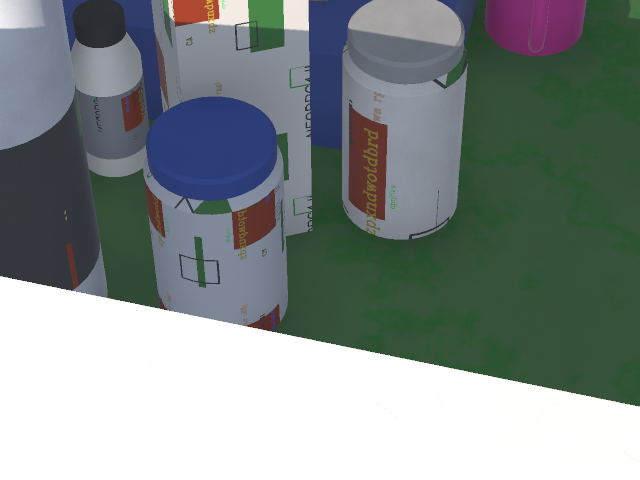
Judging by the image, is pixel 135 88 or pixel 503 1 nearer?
pixel 135 88

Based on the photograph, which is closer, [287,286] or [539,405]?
[539,405]

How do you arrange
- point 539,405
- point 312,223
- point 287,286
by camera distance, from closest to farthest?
point 539,405
point 287,286
point 312,223

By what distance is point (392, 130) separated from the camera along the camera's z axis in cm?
86.3

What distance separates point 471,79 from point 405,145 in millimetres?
180

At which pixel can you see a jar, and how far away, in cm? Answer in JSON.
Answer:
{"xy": [218, 212], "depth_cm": 79.1}

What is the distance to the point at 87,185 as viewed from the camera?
0.83 metres

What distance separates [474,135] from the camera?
996 mm

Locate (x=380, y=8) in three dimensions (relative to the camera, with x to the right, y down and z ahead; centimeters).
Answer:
(3.3, -12.8, 86.7)

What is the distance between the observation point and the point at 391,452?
354mm

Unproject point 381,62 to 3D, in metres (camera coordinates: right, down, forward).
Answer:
(0.033, -0.095, 0.836)

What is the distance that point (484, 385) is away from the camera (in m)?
0.35

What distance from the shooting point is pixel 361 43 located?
846 mm

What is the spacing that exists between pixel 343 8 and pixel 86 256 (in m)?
0.32

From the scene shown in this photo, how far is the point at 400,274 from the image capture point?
0.91 metres

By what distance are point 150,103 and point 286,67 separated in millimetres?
181

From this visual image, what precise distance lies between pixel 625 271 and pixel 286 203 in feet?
0.66

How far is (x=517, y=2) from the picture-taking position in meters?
1.02
